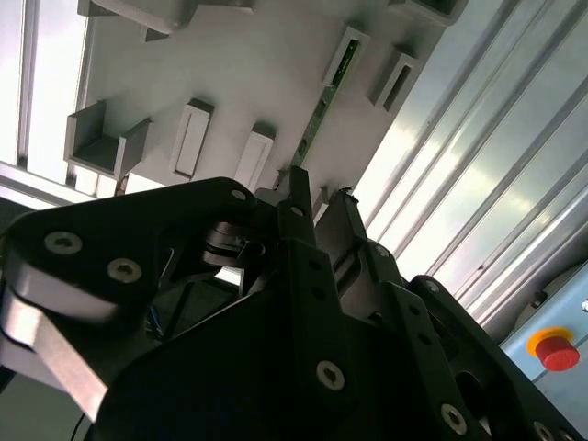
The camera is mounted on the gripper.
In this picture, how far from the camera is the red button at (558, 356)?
Roughly 29.4 centimetres.
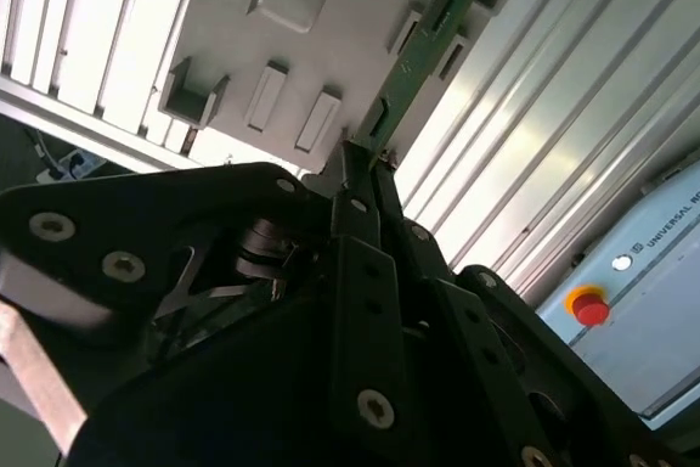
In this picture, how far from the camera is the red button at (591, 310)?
Roughly 42.8 centimetres.
